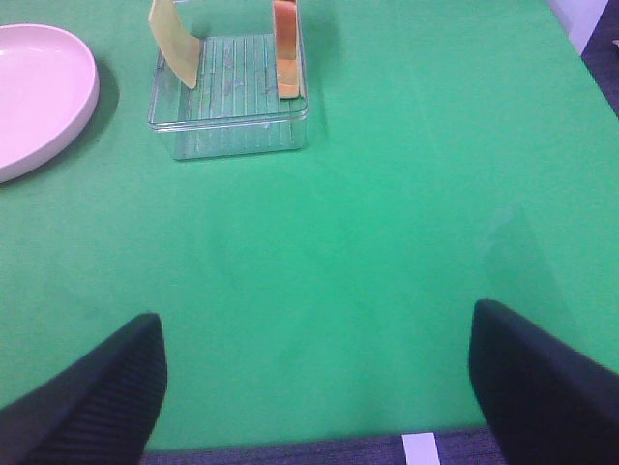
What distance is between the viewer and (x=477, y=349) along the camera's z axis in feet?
0.381

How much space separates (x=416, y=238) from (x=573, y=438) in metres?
0.303

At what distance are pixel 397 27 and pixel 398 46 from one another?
3.3 cm

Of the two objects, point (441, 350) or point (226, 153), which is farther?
point (226, 153)

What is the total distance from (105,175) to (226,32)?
0.218m

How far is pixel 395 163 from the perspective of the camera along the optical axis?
16.66 inches

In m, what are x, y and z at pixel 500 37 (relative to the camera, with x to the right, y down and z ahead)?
(0.199, -0.185, 0.510)

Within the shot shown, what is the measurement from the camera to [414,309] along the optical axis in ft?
1.139

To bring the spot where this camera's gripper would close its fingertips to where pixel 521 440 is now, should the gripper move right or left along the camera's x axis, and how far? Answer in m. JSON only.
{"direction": "right", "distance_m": 0.042}

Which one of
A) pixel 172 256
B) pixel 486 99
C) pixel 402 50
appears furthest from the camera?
pixel 402 50

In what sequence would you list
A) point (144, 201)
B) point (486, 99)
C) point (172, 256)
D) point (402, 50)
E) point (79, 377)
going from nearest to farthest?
point (79, 377) → point (172, 256) → point (144, 201) → point (486, 99) → point (402, 50)

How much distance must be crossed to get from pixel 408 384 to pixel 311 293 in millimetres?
91

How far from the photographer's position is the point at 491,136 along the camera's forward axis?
435mm

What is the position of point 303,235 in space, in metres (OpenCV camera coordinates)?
(-0.005, 0.017, 0.386)

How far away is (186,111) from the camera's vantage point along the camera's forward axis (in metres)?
0.468

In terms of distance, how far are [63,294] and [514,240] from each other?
34.5 centimetres

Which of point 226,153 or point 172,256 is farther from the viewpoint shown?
point 226,153

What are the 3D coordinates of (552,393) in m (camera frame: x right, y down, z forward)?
(0.043, 0.032, 0.086)

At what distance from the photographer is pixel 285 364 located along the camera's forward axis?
33.0 cm

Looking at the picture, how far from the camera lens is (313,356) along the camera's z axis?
33.2 centimetres

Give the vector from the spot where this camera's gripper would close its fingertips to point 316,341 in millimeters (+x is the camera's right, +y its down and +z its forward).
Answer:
(5, 57, 218)

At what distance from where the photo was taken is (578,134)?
1.412 feet

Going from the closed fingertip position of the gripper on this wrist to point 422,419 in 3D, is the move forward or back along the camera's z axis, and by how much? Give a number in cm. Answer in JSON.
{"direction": "forward", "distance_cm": 18.6}

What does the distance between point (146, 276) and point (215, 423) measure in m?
0.124

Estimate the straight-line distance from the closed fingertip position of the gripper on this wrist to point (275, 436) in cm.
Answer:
21.6

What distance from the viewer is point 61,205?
1.359ft

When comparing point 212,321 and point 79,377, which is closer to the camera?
point 79,377
